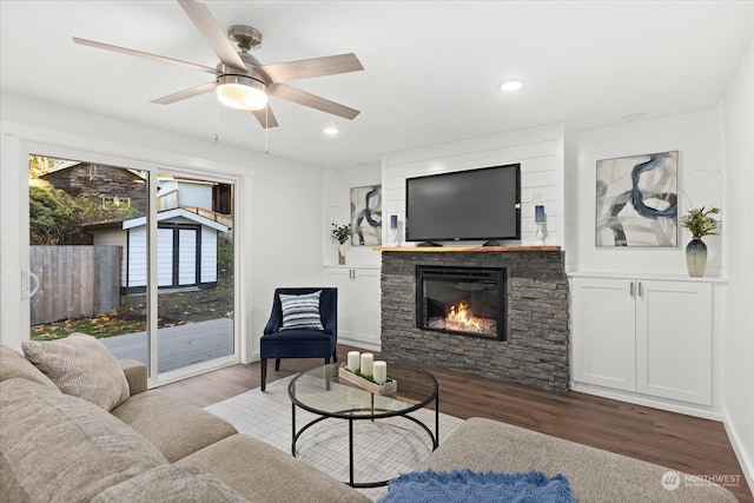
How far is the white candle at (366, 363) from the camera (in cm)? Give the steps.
Opposite edges: (367, 352), (366, 376)
Physical size ≈ 15.6 cm
Size in the image = √((367 − 366)² + (376 − 352)²) = 24 px
Focal length ≈ 390 px
Depth = focal length × physical size ÷ size in the image = 390 × 15.6 ÷ 24 = 253.5 cm
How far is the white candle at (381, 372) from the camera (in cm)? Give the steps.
Opposite edges: (380, 360), (380, 384)
Physical size ≈ 15.2 cm
Size in the image = 384 − 360 = 24 px
Depth = focal length × physical size ÷ size in the image = 390 × 15.2 ÷ 24 = 247.0 cm
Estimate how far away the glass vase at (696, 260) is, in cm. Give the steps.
Opposite edges: (696, 237), (696, 277)
Physical size ≈ 30.1 cm
Size in the image = 277 − 237 = 40 px
Depth = focal length × physical size ÷ size in the image = 390 × 30.1 ÷ 40 = 293.5 cm
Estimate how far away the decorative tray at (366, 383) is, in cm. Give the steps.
Opposite edges: (338, 374), (397, 390)
Physical size ≈ 38.1 cm
Size in the image = √((397 − 338)² + (390 − 374)²) = 61 px
Depth = focal length × physical size ÷ size in the image = 390 × 38.1 ÷ 61 = 243.6 cm
